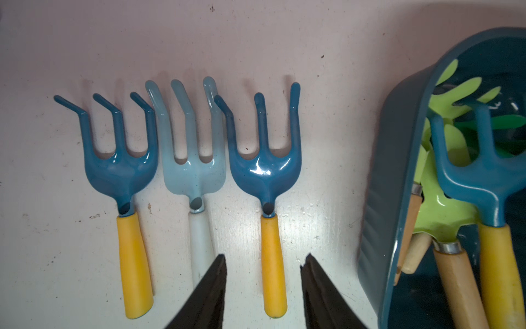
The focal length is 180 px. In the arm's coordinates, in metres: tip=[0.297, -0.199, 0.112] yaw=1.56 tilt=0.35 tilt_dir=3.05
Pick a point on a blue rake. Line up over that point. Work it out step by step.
Blue rake: at (267, 170)
Where the gripper would land: (261, 205)
Offset right in the image ≈ 0.007 m
Offset up in the image ≈ 0.033 m
Image right, in the arm's axes = (cos(yaw), sin(yaw)) = (cos(1.56), sin(1.56)) = (0.011, 1.000)
Image up, in the arm's axes = (-sin(yaw), cos(yaw)) = (-1.000, 0.011)
Move = offset right × image right + offset up × image up = 0.007 × (0.011, 1.000) + 0.033 × (-1.000, 0.011) = (-0.033, 0.007) m
New position = tip + move = (0.297, -0.199) + (-0.033, 0.007) = (0.264, -0.192) m
Length of the move = √((-0.033)² + 0.007²) = 0.034 m
Lined up already (within 0.02 m)? 0.034 ≥ 0.02, so no
